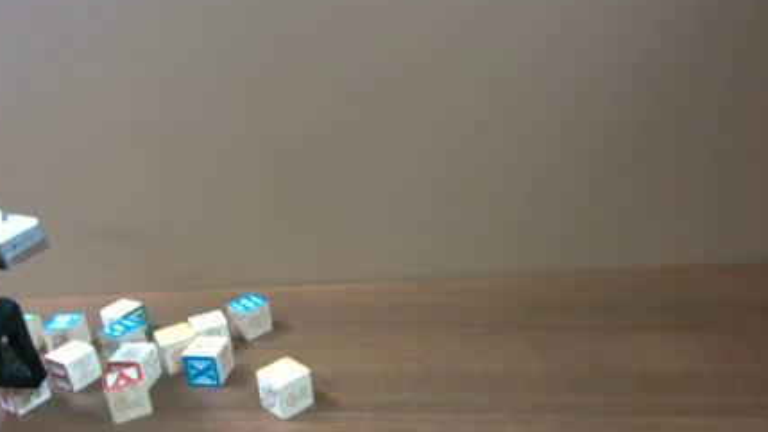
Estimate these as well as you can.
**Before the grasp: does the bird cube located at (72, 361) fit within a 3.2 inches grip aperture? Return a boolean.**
true

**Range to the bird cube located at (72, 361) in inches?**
Approximately 18.6 inches.

